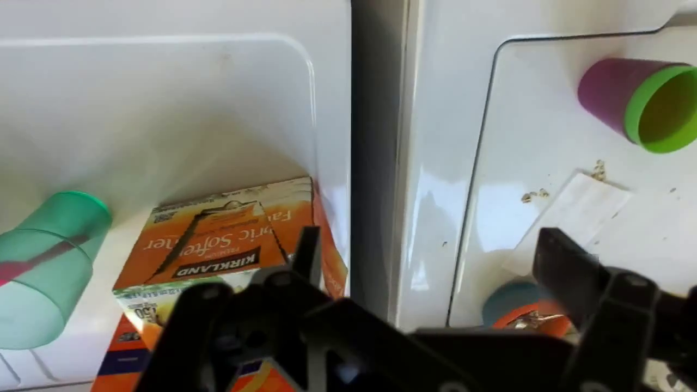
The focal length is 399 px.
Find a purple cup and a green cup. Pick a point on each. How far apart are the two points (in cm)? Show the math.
Purple cup: pixel (607, 92), depth ≈ 38.4 cm
Green cup: pixel (659, 115), depth ≈ 38.2 cm
Offset across the image ≈ 5.3 cm
Depth offset = 38.4 − 38.2 = 0.2 cm
Total distance = √(offset across the image² + depth offset²) = √(5.3² + 0.2²) = 5.3 cm
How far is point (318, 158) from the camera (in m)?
0.434
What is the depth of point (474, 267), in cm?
56.9
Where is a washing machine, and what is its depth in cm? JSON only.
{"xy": [522, 126], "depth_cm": 45.2}
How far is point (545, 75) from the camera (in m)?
0.424
